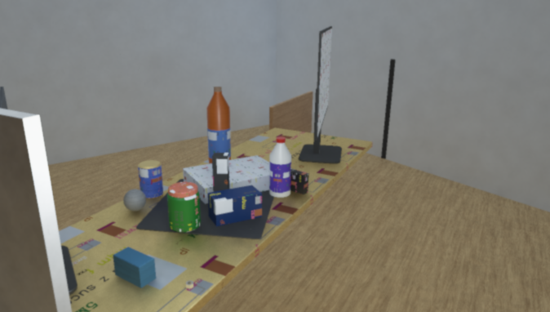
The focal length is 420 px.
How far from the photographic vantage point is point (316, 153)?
1784 mm

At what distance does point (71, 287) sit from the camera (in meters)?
0.892

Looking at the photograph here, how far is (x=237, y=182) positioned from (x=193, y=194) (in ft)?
0.831

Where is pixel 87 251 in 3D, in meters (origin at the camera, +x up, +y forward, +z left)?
(-0.241, 1.051, 0.475)

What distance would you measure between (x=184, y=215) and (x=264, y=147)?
82.3cm

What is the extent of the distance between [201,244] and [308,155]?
78.1 cm

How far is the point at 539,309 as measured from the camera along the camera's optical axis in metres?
2.262

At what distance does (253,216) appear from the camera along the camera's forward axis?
1.227 m

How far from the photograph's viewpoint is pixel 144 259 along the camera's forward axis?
924 mm

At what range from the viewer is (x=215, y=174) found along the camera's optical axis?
1242 mm

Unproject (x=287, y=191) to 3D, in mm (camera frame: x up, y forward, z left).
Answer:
(-116, 1381, -40)

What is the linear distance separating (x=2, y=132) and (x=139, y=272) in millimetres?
490

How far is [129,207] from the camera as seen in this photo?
4.069ft

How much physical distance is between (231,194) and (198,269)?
27.0cm

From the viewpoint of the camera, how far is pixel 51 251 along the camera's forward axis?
531 mm

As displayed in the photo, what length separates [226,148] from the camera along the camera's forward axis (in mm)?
1609

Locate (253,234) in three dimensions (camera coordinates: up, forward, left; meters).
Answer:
(-0.213, 1.141, 0.059)

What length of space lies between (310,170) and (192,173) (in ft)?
1.525
